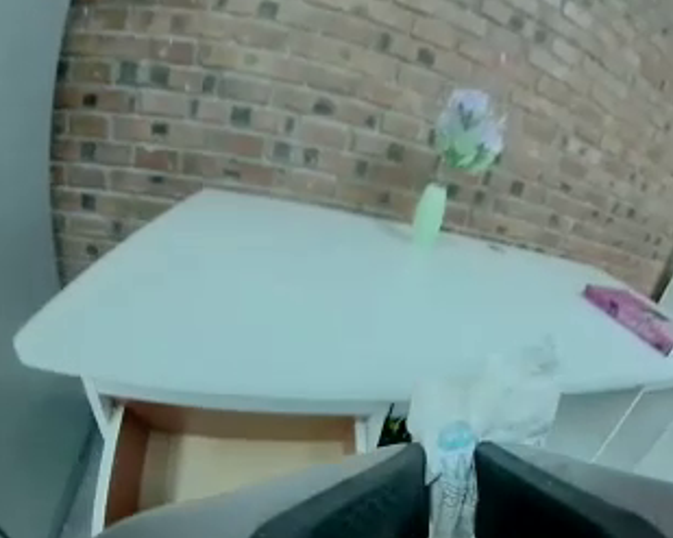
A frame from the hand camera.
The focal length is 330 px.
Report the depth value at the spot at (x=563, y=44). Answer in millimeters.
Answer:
~709mm.
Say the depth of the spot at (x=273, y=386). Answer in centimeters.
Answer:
~28cm.
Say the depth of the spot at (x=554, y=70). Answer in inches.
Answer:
~29in.
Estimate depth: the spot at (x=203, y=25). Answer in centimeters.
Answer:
~70cm.
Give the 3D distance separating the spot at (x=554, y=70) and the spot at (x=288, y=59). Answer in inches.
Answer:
~29in.
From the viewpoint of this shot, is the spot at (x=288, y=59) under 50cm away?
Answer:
No.
